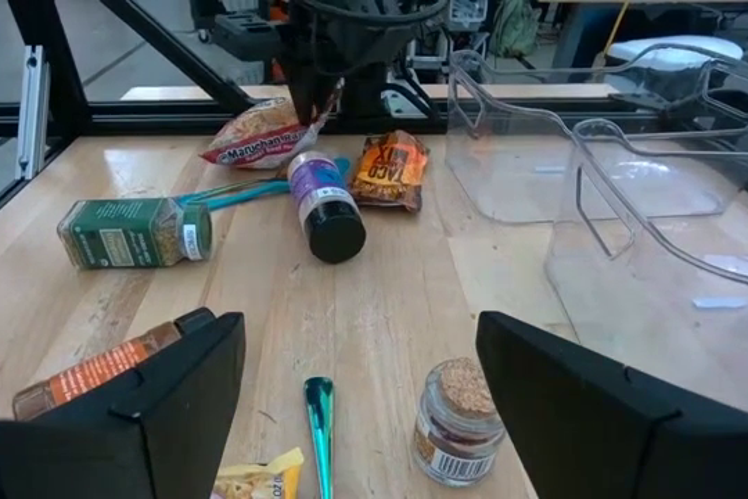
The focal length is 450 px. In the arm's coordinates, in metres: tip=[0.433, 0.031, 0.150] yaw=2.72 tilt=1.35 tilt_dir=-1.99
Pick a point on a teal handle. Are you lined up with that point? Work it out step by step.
Teal handle: pixel (317, 422)
Going straight down, the gripper lands: below the image
Gap right in the image ≈ -0.016 m
Gap up in the image ≈ 0.066 m
Image right, in the arm's axes = (cos(yaw), sin(yaw)) = (cos(2.72), sin(2.72)) = (-0.912, 0.409)
Image up, in the arm's axes = (-sin(yaw), cos(yaw)) = (-0.409, -0.912)
Move = gap right × image right + gap up × image up = -0.016 × (-0.912, 0.409) + 0.066 × (-0.409, -0.912) = (-0.012, -0.067) m
Target = tip + move = (0.433, 0.031) + (-0.012, -0.067) = (0.421, -0.036) m
Length of the move = √((-0.012)² + (-0.067)²) = 0.068 m
Lined up (within 0.02 m)? 0.068 ≥ 0.02, so no
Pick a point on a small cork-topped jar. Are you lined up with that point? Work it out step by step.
Small cork-topped jar: pixel (453, 417)
Going straight down, the gripper lands: below the image
Gap right in the image ≈ 0.044 m
Gap up in the image ≈ 0.038 m
Image right, in the arm's axes = (cos(yaw), sin(yaw)) = (cos(2.72), sin(2.72)) = (-0.912, 0.409)
Image up, in the arm's axes = (-sin(yaw), cos(yaw)) = (-0.409, -0.912)
Move = gap right × image right + gap up × image up = 0.044 × (-0.912, 0.409) + 0.038 × (-0.409, -0.912) = (-0.056, -0.017) m
Target = tip + move = (0.433, 0.031) + (-0.056, -0.017) = (0.377, 0.014) m
Length of the move = √((-0.056)² + (-0.017)²) = 0.059 m
Lined up (within 0.02 m)? 0.059 ≥ 0.02, so no
